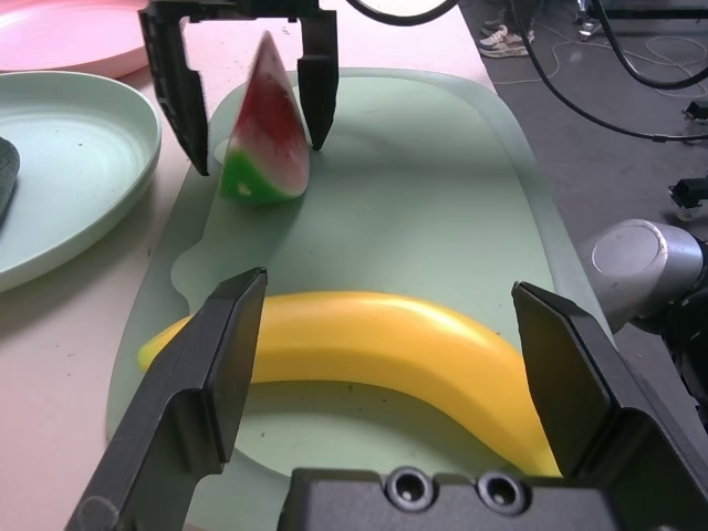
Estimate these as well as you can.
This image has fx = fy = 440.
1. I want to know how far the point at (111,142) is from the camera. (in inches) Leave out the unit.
11.3
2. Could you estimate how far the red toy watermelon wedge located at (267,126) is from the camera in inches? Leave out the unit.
8.7
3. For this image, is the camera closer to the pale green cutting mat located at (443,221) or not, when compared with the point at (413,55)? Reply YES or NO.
YES.
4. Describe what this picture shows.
A gripper's black jaws reach over a yellow banana on a pale green board, while another black gripper is positioned around a watermelon wedge, with plates off to the left.
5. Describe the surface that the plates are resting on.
The plates are resting on a pale pink tabletop.
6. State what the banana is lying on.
The banana is lying on a pale green board.
